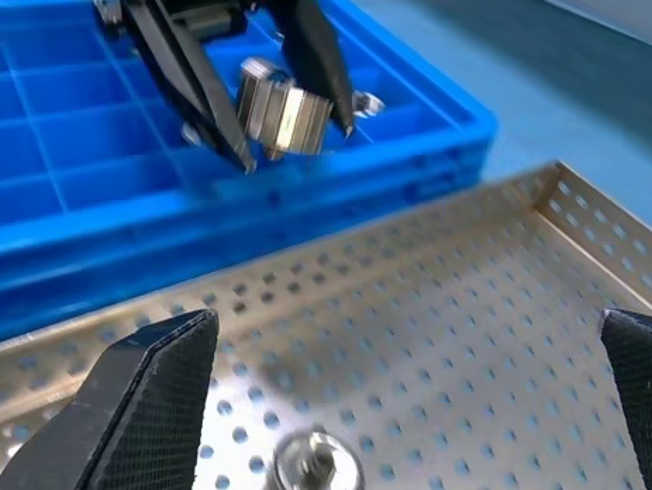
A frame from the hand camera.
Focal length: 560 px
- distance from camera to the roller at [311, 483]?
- Its depth is about 7.6 inches.
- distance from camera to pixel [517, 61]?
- Its depth is about 21.6 inches.
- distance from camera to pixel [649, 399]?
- Its depth is about 3.3 inches.
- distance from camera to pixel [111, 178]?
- Its depth is about 11.3 inches.
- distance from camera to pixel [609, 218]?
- Its depth is about 12.9 inches.
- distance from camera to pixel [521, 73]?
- Its depth is about 20.7 inches.
